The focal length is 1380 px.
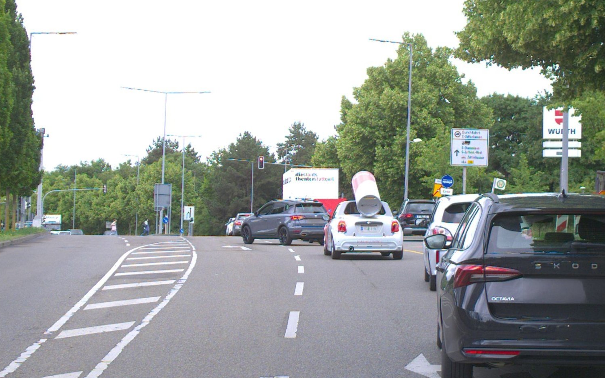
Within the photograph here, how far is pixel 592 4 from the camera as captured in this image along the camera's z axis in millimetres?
20993

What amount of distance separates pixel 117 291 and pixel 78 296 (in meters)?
1.08

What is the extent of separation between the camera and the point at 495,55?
80.1 feet

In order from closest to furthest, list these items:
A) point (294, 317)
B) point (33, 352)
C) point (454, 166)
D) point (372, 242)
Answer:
point (33, 352), point (294, 317), point (372, 242), point (454, 166)

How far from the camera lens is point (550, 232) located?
9131 mm

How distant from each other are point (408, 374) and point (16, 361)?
3.45 m

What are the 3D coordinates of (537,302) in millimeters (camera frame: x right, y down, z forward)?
(1537, 739, 9023)

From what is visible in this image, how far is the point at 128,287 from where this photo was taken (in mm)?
21469

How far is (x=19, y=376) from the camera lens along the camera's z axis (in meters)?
11.3

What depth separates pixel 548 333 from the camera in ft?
29.1

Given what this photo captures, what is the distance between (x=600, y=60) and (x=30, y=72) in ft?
110

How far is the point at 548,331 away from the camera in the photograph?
8941 millimetres

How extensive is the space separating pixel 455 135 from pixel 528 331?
64.1m

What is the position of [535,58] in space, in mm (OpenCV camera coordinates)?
(4110, -2288, 24426)

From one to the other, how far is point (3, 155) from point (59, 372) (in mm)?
36787

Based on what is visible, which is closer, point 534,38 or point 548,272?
point 548,272

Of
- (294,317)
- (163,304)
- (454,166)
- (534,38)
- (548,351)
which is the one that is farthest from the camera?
(454,166)

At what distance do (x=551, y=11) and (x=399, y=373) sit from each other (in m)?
12.2

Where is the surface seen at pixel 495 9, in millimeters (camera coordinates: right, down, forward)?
(3373, -3123, 24146)

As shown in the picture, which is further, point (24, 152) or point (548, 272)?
point (24, 152)

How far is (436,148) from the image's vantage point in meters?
72.5

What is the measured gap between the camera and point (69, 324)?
15.3m
